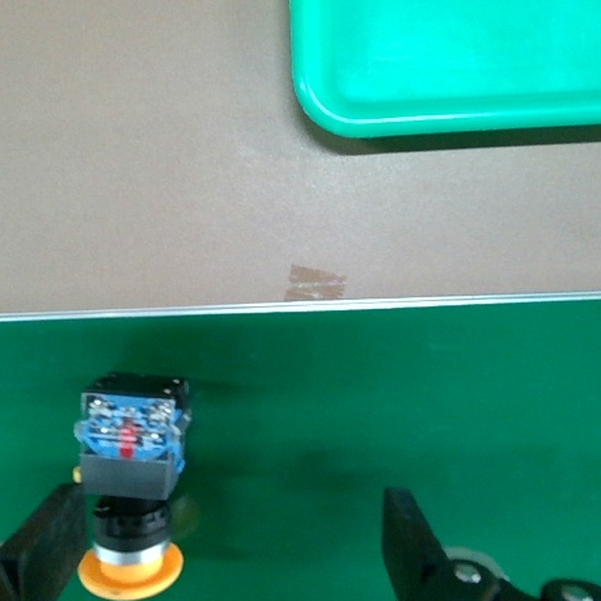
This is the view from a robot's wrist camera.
Prompt: side-to-side offset of the green tray near column 491, row 64 from fingertips
Report lengths in metres. Round it. Reply in plain English.
Response: Just about 0.12 m to the right.

Prompt: side-to-side offset of the yellow-capped button near column 128, row 468 from fingertips
Report lengths in metres. Round it. Reply in plain English.
Response: Just about 0.04 m to the left.

Prompt: side-to-side offset of the dark-green belt near column 465, row 393 from fingertips
Report lengths in metres. Round it. Reply in plain English.
Response: Just about 0.09 m to the right.

Prompt: tcp to the dark-green belt near column 465, row 393 along the approach axis, how far
Report lengths in metres. Round it. Reply in plain English.
Response: Looks like 0.04 m.

Prompt: How far ahead of the fingertips, along the gripper's axis, is the yellow-capped button near column 128, row 468 (metres)? Round it. Reply in plain English.
Response: Roughly 0.01 m ahead of the tips.

Prompt: Where does the green tray near column 491, row 64 lie vertically with respect to the gripper's line of approach, according to the wrist camera (metres)? Round it. Reply in plain English.
Response: Looks like 0.17 m up.

Prompt: in the cam frame, jaws up or down toward the dark-green belt near column 465, row 393
Reply in plain English.
Response: It has to go up to point at the dark-green belt near column 465, row 393.

